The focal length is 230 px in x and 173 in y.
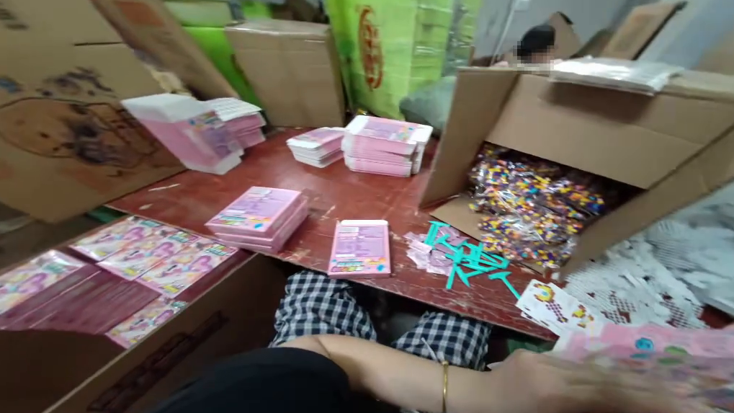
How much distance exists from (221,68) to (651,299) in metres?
1.780

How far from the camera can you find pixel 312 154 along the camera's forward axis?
855mm

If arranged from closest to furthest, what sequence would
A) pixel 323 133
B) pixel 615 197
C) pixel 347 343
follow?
pixel 347 343 < pixel 615 197 < pixel 323 133

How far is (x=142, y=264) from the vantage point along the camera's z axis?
2.132 ft

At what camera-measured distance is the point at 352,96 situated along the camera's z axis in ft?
4.203

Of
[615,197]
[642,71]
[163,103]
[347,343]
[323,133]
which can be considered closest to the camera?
[347,343]

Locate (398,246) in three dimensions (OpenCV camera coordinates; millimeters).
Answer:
(82, 134, 571)

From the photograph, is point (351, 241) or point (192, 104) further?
point (192, 104)

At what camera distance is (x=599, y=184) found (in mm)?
465

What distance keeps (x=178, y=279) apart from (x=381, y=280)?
0.485 metres

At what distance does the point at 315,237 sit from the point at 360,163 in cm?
37.0

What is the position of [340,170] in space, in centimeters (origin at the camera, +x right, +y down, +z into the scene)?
(-9.3, -18.1, 91.3)

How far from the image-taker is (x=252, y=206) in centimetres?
57.3

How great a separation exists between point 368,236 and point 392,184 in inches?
12.73

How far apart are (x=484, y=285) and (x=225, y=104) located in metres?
1.078

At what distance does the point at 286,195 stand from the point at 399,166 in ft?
1.230

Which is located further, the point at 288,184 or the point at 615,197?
the point at 288,184

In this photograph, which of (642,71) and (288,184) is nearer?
(642,71)

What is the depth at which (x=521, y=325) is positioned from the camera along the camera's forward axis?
39.4 cm

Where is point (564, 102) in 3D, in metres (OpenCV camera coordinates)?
(0.358, -0.250, 0.383)

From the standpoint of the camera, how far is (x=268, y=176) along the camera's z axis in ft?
2.916

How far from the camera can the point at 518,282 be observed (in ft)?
1.531

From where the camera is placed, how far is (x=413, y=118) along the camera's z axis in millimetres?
1075
